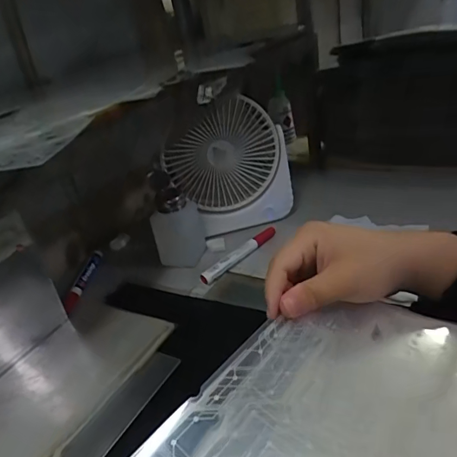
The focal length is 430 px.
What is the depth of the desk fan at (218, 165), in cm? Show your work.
Edge pixels: (200, 111), (270, 221)
Physical span parallel to the image plane ≈ 18.5 cm
Span in the image = √((270 - 200)² + (221 - 111)²) = 130 px
Depth = focal length · physical span / span in the image = 430 · 18.5 / 130 = 61.2 cm
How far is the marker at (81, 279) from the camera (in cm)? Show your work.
Edge pixels: (99, 250), (65, 311)
Physical span parallel to the image plane ≈ 9.5 cm
Span in the image = √((99 - 65)² + (311 - 250)²) = 70 px
Depth = focal length · physical span / span in the image = 430 · 9.5 / 70 = 58.4 cm
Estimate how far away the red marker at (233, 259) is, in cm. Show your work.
Edge pixels: (201, 282), (274, 227)
Physical span parallel to the image plane ≈ 12.0 cm
Span in the image = √((274 - 201)² + (282 - 227)²) = 91 px
Depth = focal length · physical span / span in the image = 430 · 12.0 / 91 = 56.7 cm
